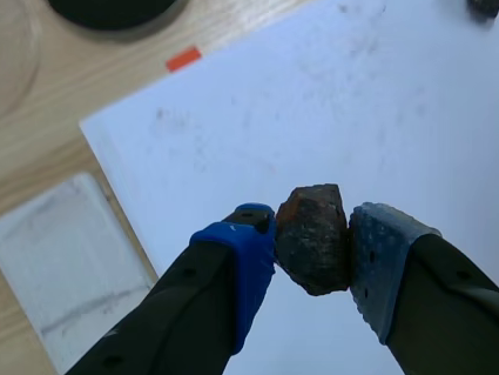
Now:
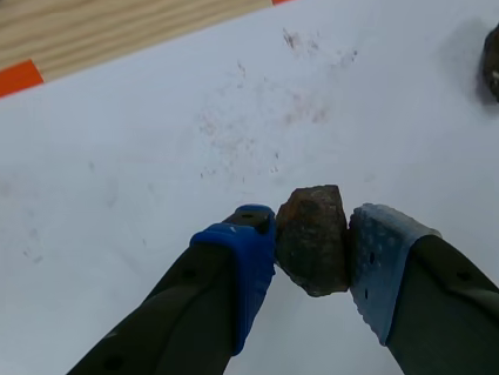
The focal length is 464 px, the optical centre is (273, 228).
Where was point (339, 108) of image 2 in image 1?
[383, 42]
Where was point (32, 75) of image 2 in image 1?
[195, 53]
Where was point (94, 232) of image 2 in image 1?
[239, 145]
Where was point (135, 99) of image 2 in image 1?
[256, 57]
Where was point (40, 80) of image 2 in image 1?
[200, 56]
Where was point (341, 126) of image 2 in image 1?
[387, 52]
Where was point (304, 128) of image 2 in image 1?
[364, 57]
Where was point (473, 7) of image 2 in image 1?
out of view
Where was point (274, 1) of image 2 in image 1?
out of view
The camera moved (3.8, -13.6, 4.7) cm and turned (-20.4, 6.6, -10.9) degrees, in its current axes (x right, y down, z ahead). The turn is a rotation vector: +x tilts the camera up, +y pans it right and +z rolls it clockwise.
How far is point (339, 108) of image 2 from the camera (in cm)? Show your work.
Same point in image 1: (383, 42)
Lens distortion: small
Without the rotation = (383, 42) rotated by (20.4, -6.6, 10.9) degrees = (404, -155)
Shift in y = -155 - 108 = -263 px
Pixels from centre = -155 - 228 = -383 px
Depth = (focal length × move down - pixels from centre × move ahead) / shift = (464 × (-13.6) - (-383) × 4.7) / (-263) = (-6310.4 - (-1800.1)) / (-263) = -4510.3 / (-263) = 17.1 cm
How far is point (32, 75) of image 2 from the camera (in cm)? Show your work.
Same point in image 1: (195, 53)
Lens distortion: small
Without the rotation = (195, 53) rotated by (20.4, -6.6, 10.9) degrees = (175, -207)
Shift in y = -207 - 75 = -282 px
Pixels from centre = -207 - 228 = -435 px
Depth = (focal length × move down - pixels from centre × move ahead) / shift = (464 × (-13.6) - (-435) × 4.7) / (-282) = (-6310.4 - (-2044.5)) / (-282) = -4265.9 / (-282) = 15.1 cm
